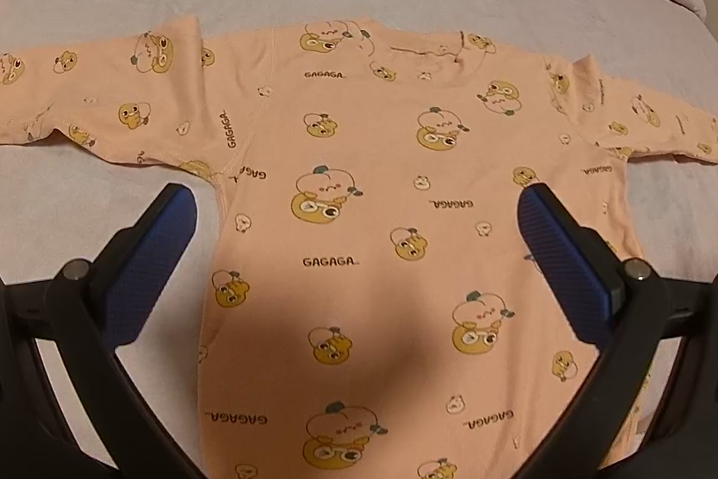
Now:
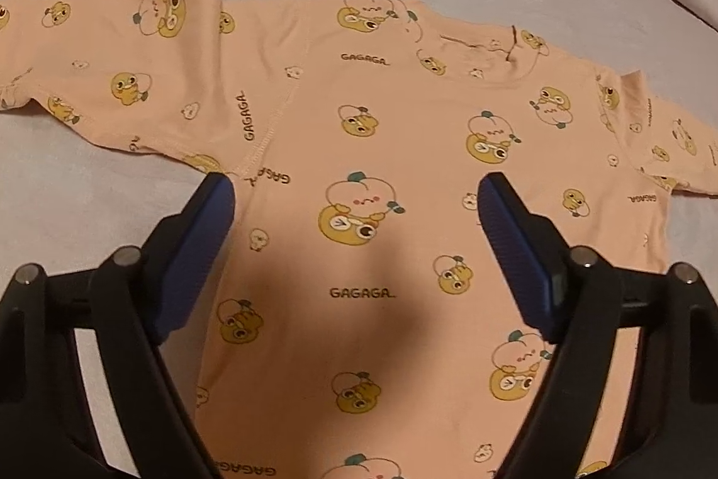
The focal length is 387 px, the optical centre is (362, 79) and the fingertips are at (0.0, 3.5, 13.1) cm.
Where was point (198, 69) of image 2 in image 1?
[187, 95]
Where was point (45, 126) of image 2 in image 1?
[67, 152]
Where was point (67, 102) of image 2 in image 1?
[83, 129]
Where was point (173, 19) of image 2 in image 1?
[163, 58]
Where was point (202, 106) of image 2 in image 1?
[193, 123]
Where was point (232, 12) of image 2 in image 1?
[211, 47]
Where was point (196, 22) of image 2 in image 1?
[182, 58]
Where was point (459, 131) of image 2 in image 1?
[410, 126]
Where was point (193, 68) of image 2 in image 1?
[183, 95]
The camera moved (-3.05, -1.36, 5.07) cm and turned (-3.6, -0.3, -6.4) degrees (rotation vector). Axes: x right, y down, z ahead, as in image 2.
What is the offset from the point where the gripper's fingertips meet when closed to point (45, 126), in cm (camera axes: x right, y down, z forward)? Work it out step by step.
Match in image 1: (67, 152)
Lens distortion: large, but it has little effect on this depth
Corrected for the turn = (67, 152) rotated by (3.6, 0.3, 6.4) degrees = (67, 94)
Disparity in y = 94 - 126 = -32 px
Pixels from centre = 94 - 79 = 15 px
Depth = (focal length * move down - pixels from centre * move ahead) / disparity = (387 * (-1.36) - 15 * 5.07) / (-32) = (-526.32 - 76.05) / (-32) = -602.37 / (-32) = 18.8 cm
Right of the camera ~ -20.6 cm
Down from the camera ~ 3.0 cm
From the fingertips = (right, down, depth) - fingertips = (-20.6, 3.0, 18.8) - (0.0, 3.5, 13.1) = (-20.6, -0.5, 5.7) cm
Between the fingers? no
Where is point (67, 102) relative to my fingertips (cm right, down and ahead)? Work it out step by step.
Match in image 1: (83, 129)
Lens distortion: large, but it has little effect on this depth
Corrected for the turn = (83, 129) rotated by (3.6, 0.3, 6.4) degrees = (85, 73)
Disparity in y = 73 - 102 = -29 px
Pixels from centre = 73 - 79 = -6 px
Depth = (focal length * move down - pixels from centre * move ahead) / disparity = (387 * (-1.36) - (-6) * 5.07) / (-29) = (-526.32 - (-30.42)) / (-29) = -495.9 / (-29) = 17.1 cm
Right of the camera ~ -16.6 cm
Down from the camera ~ 1.3 cm
From the fingertips = (right, down, depth) - fingertips = (-16.6, 1.3, 17.1) - (0.0, 3.5, 13.1) = (-16.6, -2.2, 4.0) cm
Between the fingers? no
